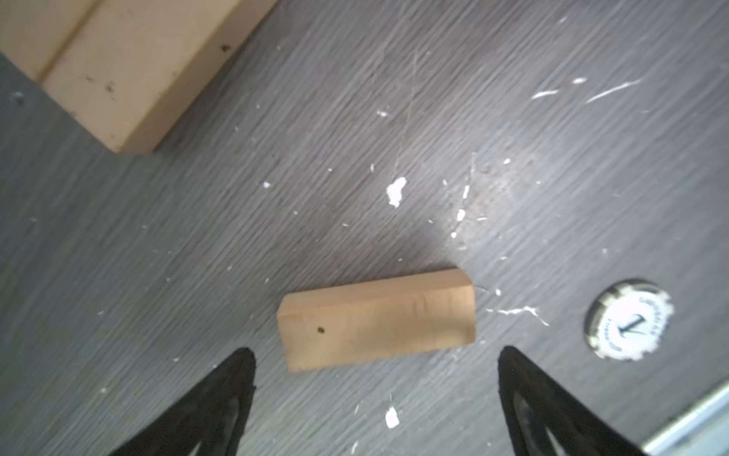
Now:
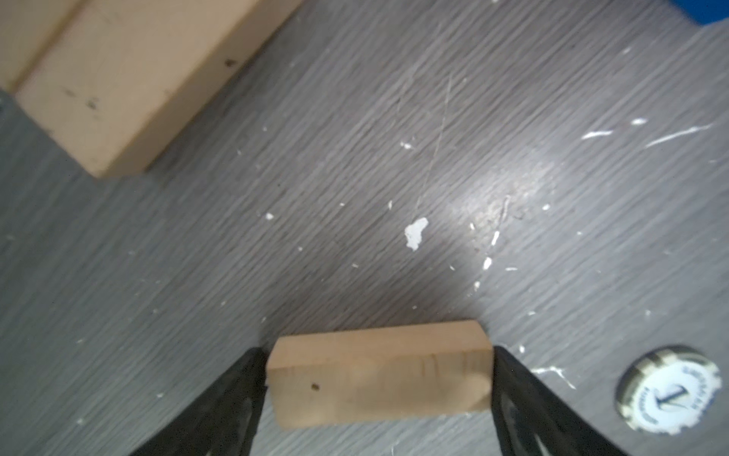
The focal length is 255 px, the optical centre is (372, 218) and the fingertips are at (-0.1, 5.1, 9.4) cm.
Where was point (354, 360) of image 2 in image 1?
[355, 303]
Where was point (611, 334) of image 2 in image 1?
[574, 272]
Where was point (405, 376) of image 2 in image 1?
[399, 316]
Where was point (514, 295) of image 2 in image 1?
[487, 242]
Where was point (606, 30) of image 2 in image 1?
[544, 3]
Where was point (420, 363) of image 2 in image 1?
[412, 303]
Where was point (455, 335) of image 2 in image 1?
[440, 279]
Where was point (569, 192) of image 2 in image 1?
[526, 146]
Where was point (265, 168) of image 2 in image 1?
[260, 141]
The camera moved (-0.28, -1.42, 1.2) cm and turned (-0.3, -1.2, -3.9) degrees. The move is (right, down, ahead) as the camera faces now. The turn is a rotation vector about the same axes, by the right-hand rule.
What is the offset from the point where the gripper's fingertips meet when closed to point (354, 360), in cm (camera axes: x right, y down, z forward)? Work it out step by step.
In image 1: (355, 303)
Lens distortion: small
With the camera's turn undone = (355, 303) rotated by (0.3, 1.2, 3.9) degrees = (355, 300)
Disparity in y = 300 - 360 = -60 px
Pixels from centre = 300 - 218 = 82 px
Depth = (focal length · move down - pixels from centre · move ahead) / disparity = (255 · (-1.42) - 82 · 1.2) / (-60) = (-362.1 - 98.4) / (-60) = -460.5 / (-60) = 7.7 cm
Right of the camera ≈ -0.5 cm
Down from the camera ≈ 4.0 cm
From the fingertips = (right, down, depth) - fingertips = (-0.5, 4.0, 7.7) - (-0.1, 5.1, 9.4) = (-0.4, -1.1, -1.7) cm
If I closed now, would that point be between the fingertips? maybe
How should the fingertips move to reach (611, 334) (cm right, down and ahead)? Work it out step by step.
In image 1: (574, 272)
Lens distortion: small
With the camera's turn undone = (574, 272) rotated by (0.3, 1.2, 3.9) degrees = (578, 286)
Disparity in y = 286 - 334 = -48 px
Pixels from centre = 286 - 218 = 68 px
Depth = (focal length · move down - pixels from centre · move ahead) / disparity = (255 · (-1.42) - 68 · 1.2) / (-48) = (-362.1 - 81.6) / (-48) = -443.7 / (-48) = 9.2 cm
Right of the camera ≈ 8.7 cm
Down from the camera ≈ 3.9 cm
From the fingertips = (right, down, depth) - fingertips = (8.7, 3.9, 9.2) - (-0.1, 5.1, 9.4) = (8.8, -1.2, -0.2) cm
If I closed now, would that point be between the fingertips? no
